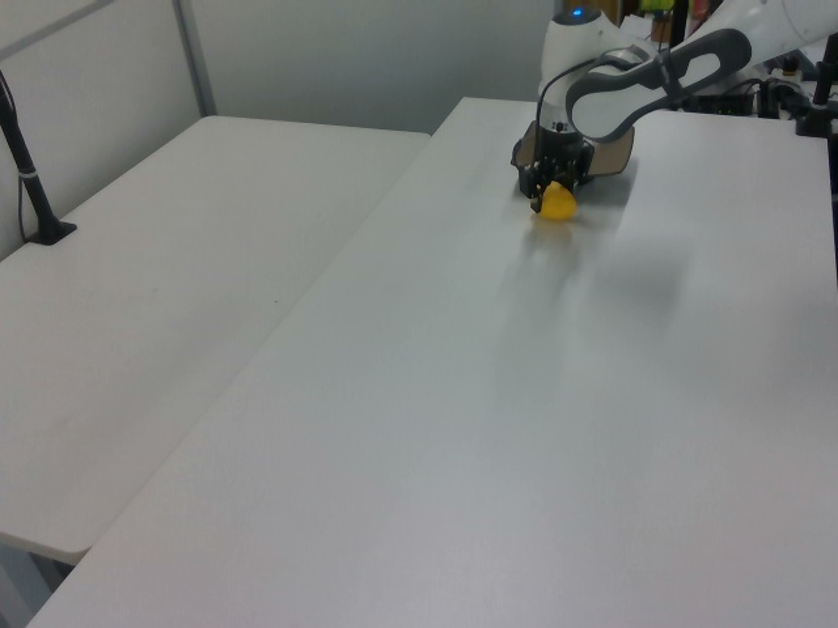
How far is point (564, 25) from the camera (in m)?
1.15
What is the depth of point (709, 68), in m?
1.01
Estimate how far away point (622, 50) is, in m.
1.15
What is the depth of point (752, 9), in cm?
97.5
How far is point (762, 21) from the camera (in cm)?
97.3
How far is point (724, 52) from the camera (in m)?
0.99
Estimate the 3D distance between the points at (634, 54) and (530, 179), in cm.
27.1
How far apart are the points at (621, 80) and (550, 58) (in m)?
0.15
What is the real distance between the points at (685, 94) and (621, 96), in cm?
8.3
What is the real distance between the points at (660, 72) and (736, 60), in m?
0.09
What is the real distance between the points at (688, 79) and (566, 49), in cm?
20.4
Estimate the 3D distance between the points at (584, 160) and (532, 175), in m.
0.12
